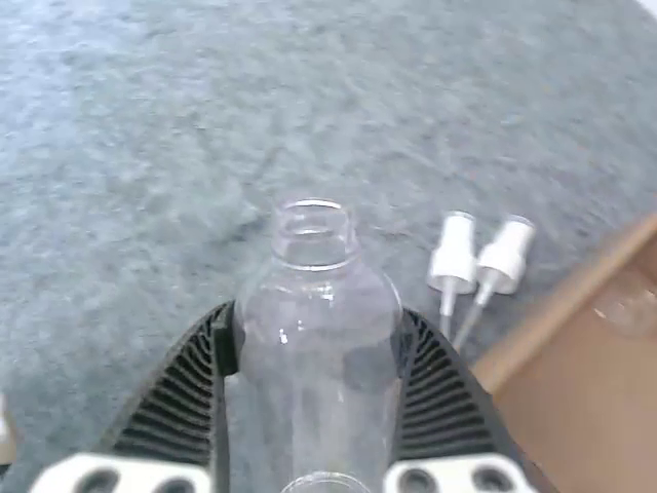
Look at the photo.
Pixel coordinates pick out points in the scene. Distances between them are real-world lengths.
**Find the distance between the spot at x=550, y=203 and the spot at x=528, y=158.**
The straight-line distance between the spot at x=550, y=203 and the spot at x=528, y=158 is 33 millimetres.

**How far do you reckon the spot at x=526, y=145 is from the spot at x=530, y=179?**
The direct distance between the spot at x=526, y=145 and the spot at x=530, y=179 works out to 25 millimetres.

**How far away does the spot at x=478, y=120 sit from the point where this was shot?**
The range from the camera to the spot at x=478, y=120 is 301 millimetres.

**please estimate depth for the spot at x=526, y=145**
Looking through the camera, the spot at x=526, y=145 is about 299 millimetres away.

**How far is the spot at x=550, y=203 from me, looking through this camera?**
The estimated depth of the spot at x=550, y=203 from the camera is 284 millimetres.

**What's the depth to the spot at x=530, y=179?**
In this image, the depth of the spot at x=530, y=179 is roughly 289 millimetres.

**Find the distance between the spot at x=528, y=158 and the camera.**
The distance from the camera to the spot at x=528, y=158 comes out to 295 millimetres.

